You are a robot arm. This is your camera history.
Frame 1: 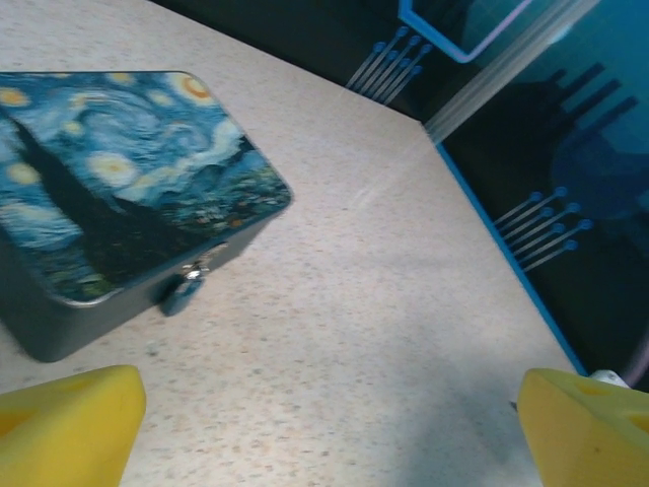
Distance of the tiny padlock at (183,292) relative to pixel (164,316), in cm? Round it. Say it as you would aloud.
three centimetres
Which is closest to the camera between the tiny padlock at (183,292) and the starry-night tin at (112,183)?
the starry-night tin
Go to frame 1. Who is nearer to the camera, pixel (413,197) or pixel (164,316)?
pixel (164,316)
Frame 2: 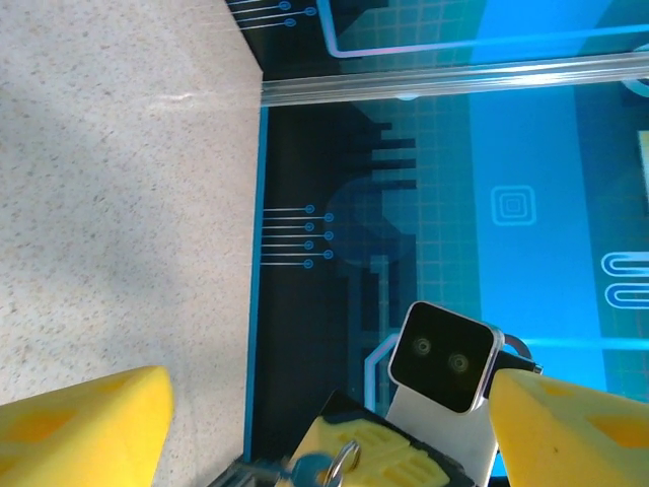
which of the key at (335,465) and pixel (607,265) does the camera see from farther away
pixel (607,265)
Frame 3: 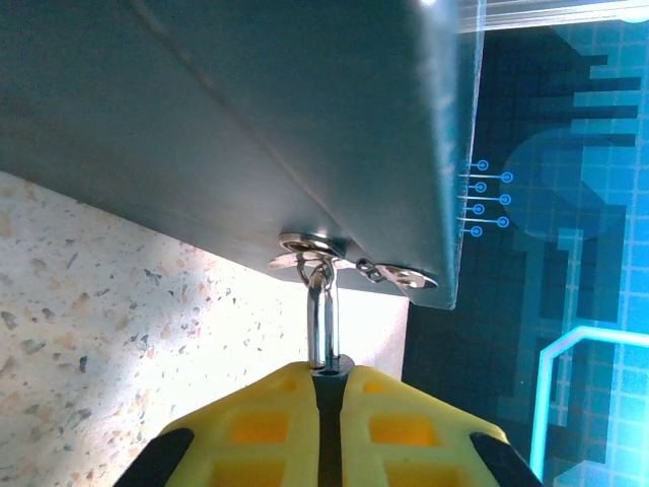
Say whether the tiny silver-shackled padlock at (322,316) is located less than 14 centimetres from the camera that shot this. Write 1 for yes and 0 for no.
1
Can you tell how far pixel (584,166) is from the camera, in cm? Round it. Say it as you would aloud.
sixty centimetres
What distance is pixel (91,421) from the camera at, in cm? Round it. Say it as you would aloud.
nine centimetres
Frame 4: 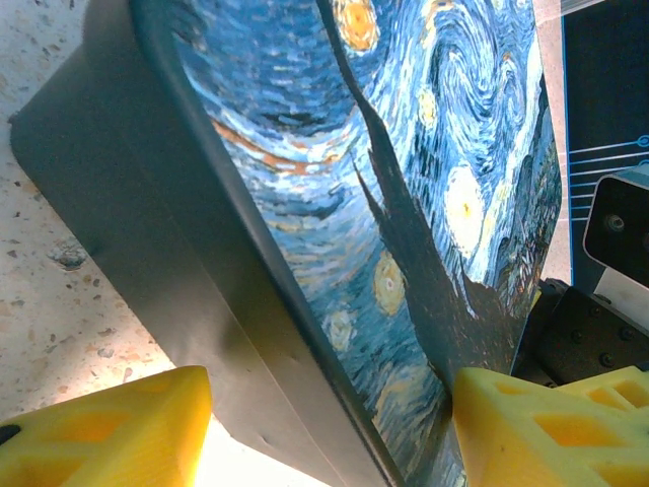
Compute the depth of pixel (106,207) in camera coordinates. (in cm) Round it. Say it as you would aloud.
seven centimetres
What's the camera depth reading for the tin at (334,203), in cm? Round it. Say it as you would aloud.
six centimetres
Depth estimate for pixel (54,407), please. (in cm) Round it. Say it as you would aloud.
seven centimetres
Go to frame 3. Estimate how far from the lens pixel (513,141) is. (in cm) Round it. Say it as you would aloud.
sixty-four centimetres
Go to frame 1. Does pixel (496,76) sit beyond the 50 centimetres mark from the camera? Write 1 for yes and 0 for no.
1
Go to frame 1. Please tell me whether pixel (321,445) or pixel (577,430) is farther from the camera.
pixel (321,445)
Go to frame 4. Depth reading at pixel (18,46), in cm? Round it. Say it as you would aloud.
nine centimetres
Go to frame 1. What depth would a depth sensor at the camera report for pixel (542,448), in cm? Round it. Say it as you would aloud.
eight centimetres
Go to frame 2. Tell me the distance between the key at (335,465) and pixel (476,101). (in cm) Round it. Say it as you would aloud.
eighty-one centimetres
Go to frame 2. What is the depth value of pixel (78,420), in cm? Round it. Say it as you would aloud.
seven centimetres
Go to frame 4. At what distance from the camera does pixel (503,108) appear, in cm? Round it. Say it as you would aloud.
thirteen centimetres
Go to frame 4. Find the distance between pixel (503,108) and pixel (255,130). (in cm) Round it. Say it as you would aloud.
ten centimetres
